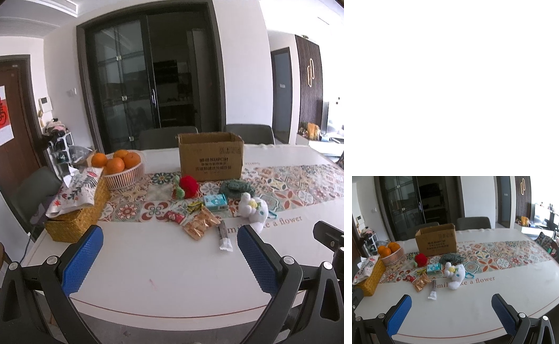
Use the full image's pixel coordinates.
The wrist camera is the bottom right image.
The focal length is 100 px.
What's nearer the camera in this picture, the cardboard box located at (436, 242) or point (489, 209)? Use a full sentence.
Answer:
Between the cardboard box located at (436, 242) and point (489, 209), the one closer to the camera is the cardboard box located at (436, 242).
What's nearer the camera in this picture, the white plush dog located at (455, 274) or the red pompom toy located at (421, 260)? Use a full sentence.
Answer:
Between the white plush dog located at (455, 274) and the red pompom toy located at (421, 260), the one closer to the camera is the white plush dog.
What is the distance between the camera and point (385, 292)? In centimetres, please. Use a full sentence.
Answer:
From where the picture was taken, point (385, 292) is about 38.9 centimetres away.
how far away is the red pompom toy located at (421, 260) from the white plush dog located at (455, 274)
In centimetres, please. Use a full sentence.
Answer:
Measured in 3D, the distance from the white plush dog located at (455, 274) to the red pompom toy located at (421, 260) is 22.4 centimetres.
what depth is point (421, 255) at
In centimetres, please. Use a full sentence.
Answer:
Point (421, 255) is at a depth of 51.5 centimetres.
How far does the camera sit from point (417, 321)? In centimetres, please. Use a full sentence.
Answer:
Point (417, 321) is at a depth of 27.6 centimetres.
